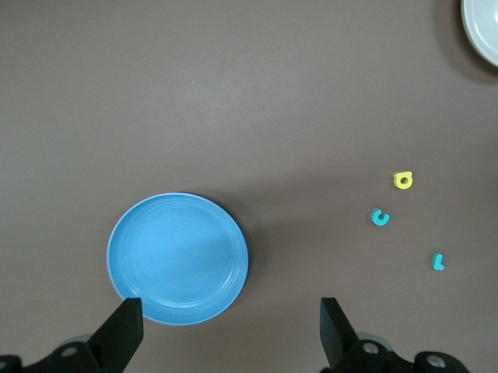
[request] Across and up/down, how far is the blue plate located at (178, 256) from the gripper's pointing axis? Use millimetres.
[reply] 97 mm left; 60 mm down
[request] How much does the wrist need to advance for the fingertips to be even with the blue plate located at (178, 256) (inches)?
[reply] 10.8 in
